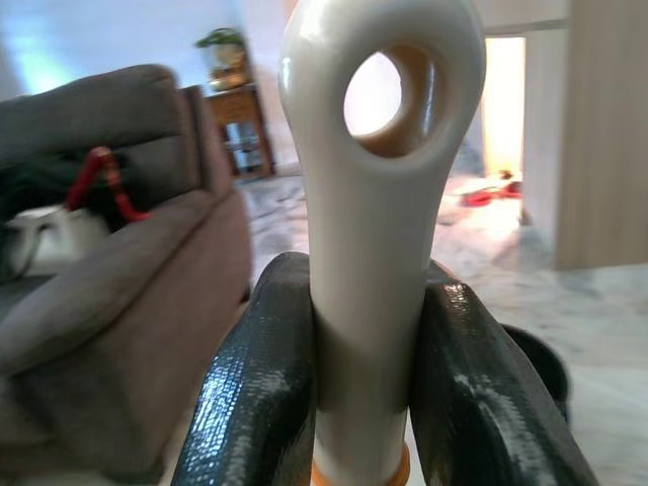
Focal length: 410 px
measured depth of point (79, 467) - 35.9in
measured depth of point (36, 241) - 42.1in
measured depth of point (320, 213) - 2.5in
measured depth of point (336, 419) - 3.2in
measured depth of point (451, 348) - 2.4in
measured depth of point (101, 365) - 32.1in
